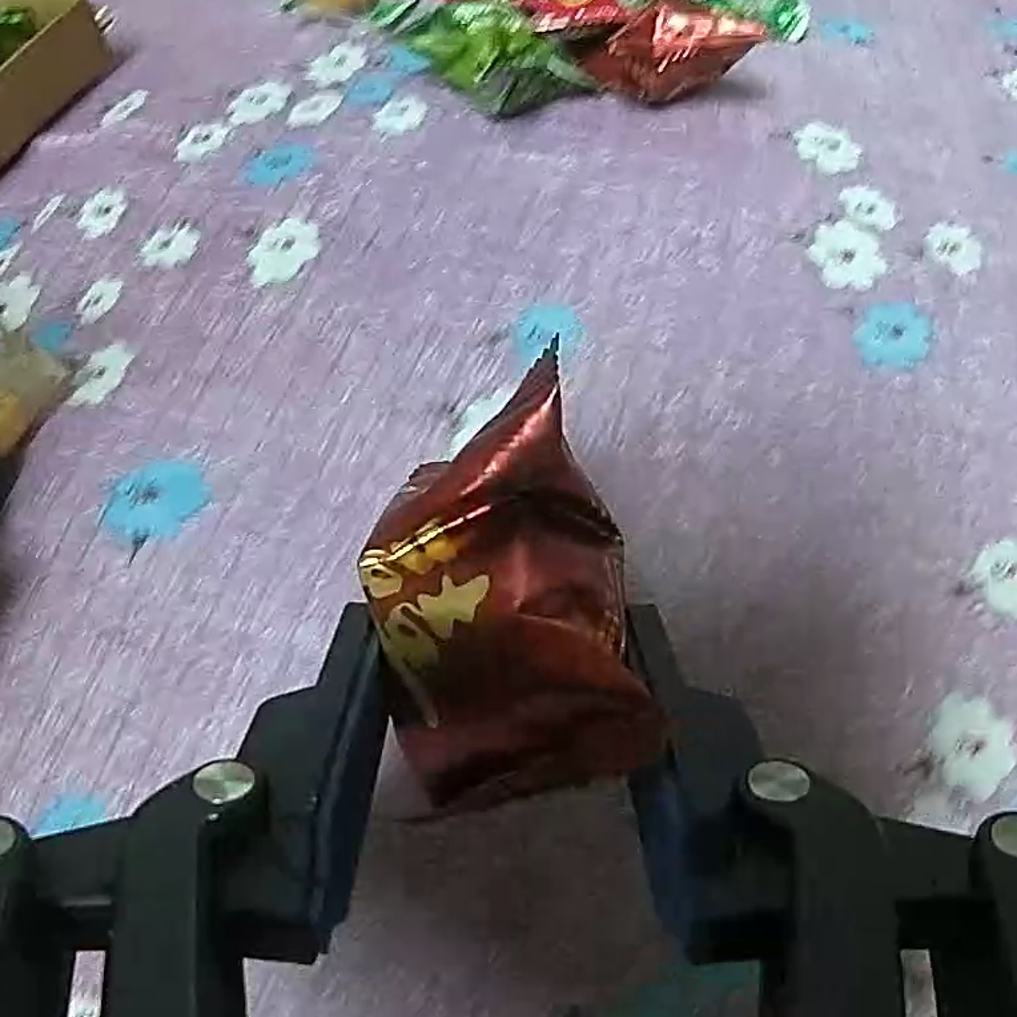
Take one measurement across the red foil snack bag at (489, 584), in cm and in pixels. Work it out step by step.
Physical span ≈ 3.3 cm
Edge pixels: (372, 612), (622, 554)
Span in the image = √((622 - 372)² + (612 - 554)²) = 257 px
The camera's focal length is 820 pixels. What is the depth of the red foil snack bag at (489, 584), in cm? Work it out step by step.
Depth = focal length × physical span / span in the image = 820 × 3.3 / 257 = 10.5 cm
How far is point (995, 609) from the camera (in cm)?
14.9
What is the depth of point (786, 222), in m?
0.220
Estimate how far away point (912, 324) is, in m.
0.195
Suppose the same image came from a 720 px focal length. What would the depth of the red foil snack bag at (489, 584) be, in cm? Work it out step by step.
Depth = focal length × physical span / span in the image = 720 × 3.3 / 257 = 9.2 cm
